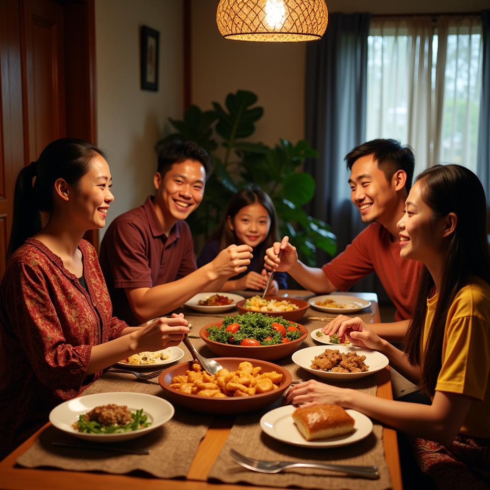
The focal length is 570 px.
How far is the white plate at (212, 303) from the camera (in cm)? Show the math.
Opposite edges: (185, 303), (237, 302)
True size ≈ 23.1 cm
Size in pixels = √((237 − 185)² + (303 − 302)²) = 52 px
Distance from the camera = focal length × true size ÷ size in pixels = 570 × 23.1 ÷ 52 = 253.2 cm
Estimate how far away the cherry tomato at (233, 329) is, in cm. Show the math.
Opposite edges: (225, 328), (239, 328)
True size ≈ 4.5 cm
Size in pixels = 239 − 225 = 14 px
Distance from the camera = focal length × true size ÷ size in pixels = 570 × 4.5 ÷ 14 = 183.2 cm
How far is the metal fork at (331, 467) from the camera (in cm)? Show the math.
Opposite edges: (233, 459), (379, 477)
True size ≈ 29.6 cm
Size in pixels = √((379 − 233)² + (477 − 459)²) = 147 px
Distance from the camera = focal length × true size ÷ size in pixels = 570 × 29.6 ÷ 147 = 114.8 cm
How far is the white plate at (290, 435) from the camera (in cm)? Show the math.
Opposite edges: (259, 423), (372, 431)
True size ≈ 25.5 cm
Size in pixels = √((372 − 259)² + (431 − 423)²) = 113 px
Distance from the camera = focal length × true size ÷ size in pixels = 570 × 25.5 ÷ 113 = 128.6 cm
